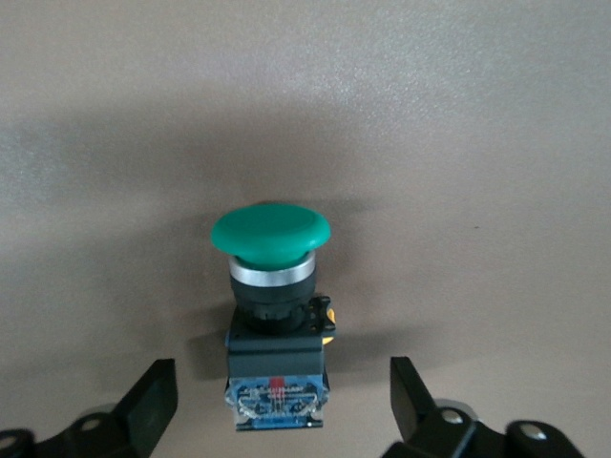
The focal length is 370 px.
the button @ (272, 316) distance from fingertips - 51 mm.
